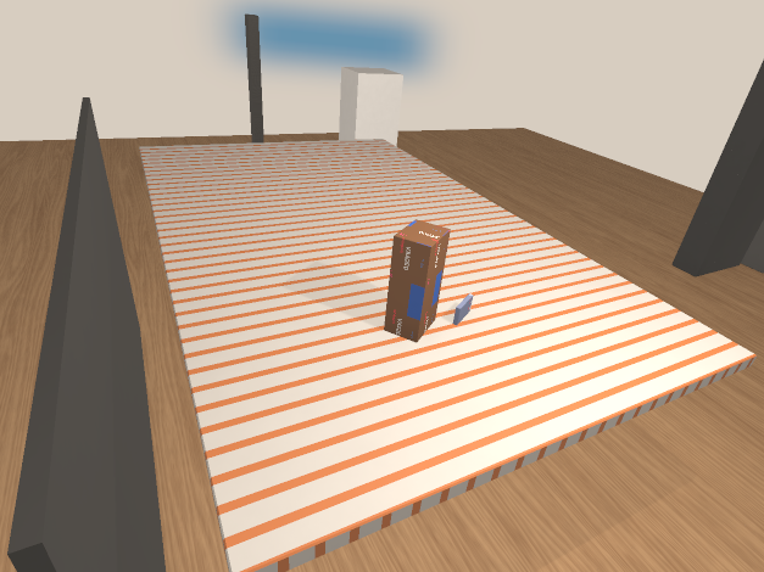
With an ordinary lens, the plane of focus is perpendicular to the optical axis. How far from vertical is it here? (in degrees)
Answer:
31°.
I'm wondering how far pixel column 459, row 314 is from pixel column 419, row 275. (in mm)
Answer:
158 mm.
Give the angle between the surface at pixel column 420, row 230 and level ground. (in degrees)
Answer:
0°.
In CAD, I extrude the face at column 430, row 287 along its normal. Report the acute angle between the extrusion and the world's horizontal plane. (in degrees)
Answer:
1°.
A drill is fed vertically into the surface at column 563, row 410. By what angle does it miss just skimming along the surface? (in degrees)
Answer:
90°.
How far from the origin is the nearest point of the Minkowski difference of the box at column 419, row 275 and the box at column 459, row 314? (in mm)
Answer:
34 mm.
